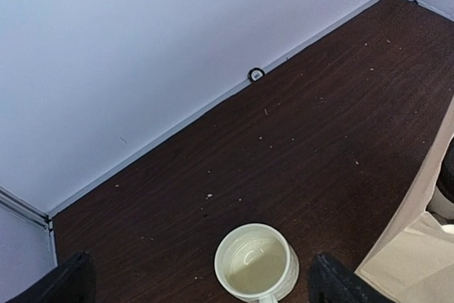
### Is the cream handled mug leftward or rightward of the gripper?
Right for the cream handled mug.

### If I'm looking through this camera, how far away is the cream handled mug?
Somewhere near 34.0 centimetres.

